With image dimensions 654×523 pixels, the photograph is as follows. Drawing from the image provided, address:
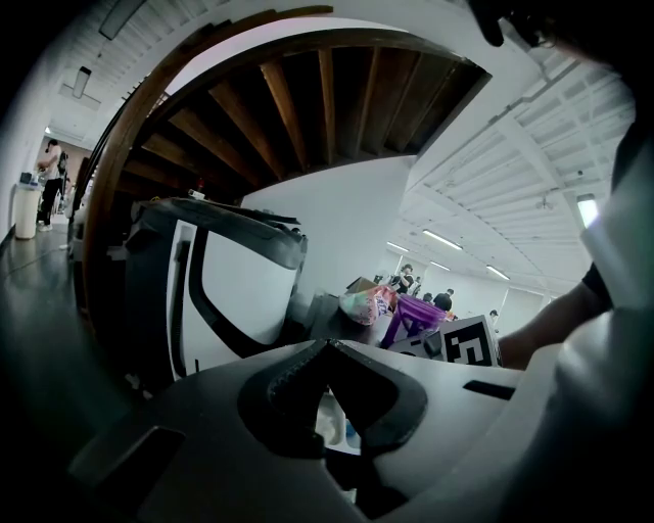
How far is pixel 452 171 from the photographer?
1506 millimetres

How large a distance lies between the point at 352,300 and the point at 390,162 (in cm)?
173.4

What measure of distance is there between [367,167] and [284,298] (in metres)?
1.670

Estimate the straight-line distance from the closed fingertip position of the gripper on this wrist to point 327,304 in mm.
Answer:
546

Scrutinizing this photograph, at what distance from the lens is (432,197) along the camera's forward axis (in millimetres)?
2155

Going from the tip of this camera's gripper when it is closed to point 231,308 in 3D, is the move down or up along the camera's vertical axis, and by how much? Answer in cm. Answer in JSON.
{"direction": "down", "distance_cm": 8.4}

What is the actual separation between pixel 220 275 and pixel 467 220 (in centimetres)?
348.2

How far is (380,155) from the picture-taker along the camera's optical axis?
4.815ft

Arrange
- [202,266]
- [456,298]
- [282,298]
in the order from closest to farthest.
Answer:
[202,266] < [282,298] < [456,298]

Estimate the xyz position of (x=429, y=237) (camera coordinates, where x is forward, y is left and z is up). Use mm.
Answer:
(3712, -2821, 677)

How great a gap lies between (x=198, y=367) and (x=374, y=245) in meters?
1.711

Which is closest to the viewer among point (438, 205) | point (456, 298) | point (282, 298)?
point (282, 298)

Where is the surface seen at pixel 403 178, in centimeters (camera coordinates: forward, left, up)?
(155.2, -89.5, 97.5)

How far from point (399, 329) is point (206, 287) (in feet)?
1.873

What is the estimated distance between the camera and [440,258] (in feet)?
14.167

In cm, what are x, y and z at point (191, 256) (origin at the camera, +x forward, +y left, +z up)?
(34.8, 36.9, 1.5)

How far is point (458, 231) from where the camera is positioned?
281.9 centimetres

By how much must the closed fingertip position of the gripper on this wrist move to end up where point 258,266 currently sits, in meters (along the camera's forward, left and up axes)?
(0.305, 0.198, 0.043)

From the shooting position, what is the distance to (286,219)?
1.976 ft

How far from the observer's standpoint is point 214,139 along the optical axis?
0.777 meters

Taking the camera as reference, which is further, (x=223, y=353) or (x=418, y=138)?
(x=418, y=138)

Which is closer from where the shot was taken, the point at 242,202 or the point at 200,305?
the point at 200,305

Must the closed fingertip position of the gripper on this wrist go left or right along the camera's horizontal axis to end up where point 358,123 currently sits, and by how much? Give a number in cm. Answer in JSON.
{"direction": "right", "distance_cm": 24.7}

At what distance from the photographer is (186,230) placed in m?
0.337

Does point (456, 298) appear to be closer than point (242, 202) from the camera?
No

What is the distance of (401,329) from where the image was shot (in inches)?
16.21

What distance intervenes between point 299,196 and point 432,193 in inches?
85.44
